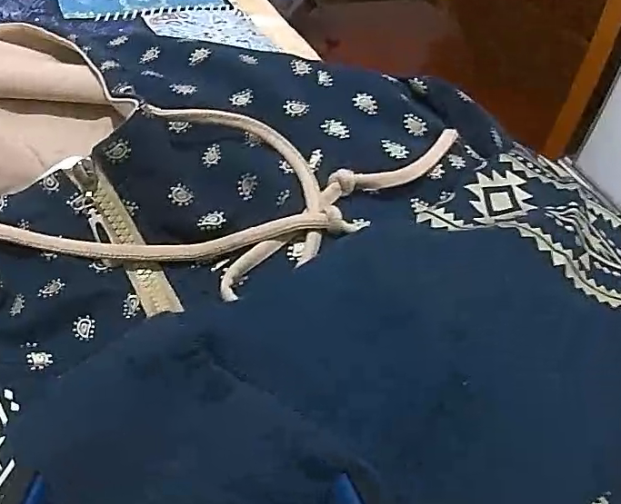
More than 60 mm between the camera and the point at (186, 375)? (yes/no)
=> Yes
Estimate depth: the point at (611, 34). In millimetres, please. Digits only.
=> 1005
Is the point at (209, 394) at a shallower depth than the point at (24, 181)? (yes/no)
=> Yes
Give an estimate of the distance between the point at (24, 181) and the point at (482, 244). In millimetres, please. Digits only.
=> 193
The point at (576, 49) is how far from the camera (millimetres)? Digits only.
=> 1645
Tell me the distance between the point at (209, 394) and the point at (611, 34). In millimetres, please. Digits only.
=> 1217
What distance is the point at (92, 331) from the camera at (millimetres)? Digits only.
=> 214
